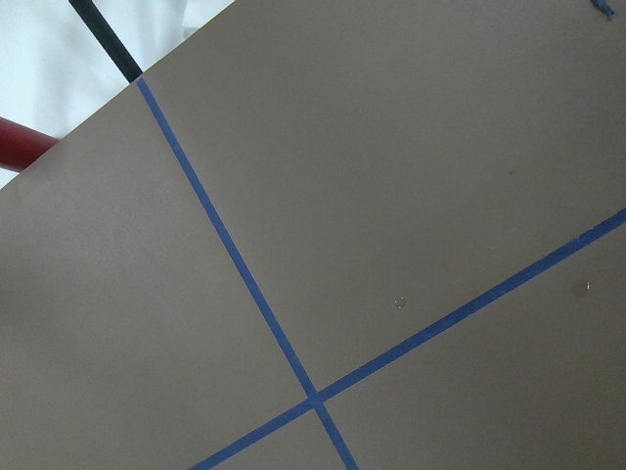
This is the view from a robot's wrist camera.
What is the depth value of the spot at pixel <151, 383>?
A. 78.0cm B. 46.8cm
B.
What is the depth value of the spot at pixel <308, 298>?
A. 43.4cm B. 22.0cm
A.
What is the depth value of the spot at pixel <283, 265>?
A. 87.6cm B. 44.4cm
B.
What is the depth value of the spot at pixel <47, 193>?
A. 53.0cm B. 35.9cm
A.
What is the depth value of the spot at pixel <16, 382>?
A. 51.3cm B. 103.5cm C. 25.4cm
A.
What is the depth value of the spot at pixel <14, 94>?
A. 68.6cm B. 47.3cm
A.
